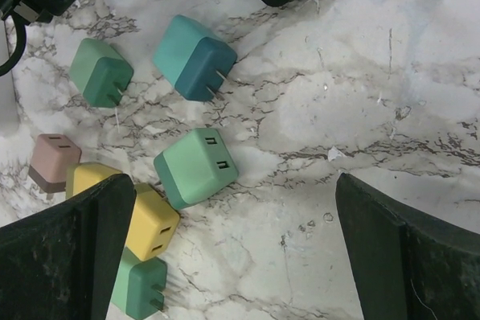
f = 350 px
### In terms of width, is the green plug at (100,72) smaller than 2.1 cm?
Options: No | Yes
No

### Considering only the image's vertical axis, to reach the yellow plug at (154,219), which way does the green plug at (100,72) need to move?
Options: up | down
down

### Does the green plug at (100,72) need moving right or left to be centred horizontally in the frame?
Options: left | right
right

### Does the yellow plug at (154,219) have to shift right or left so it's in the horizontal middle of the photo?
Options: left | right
right

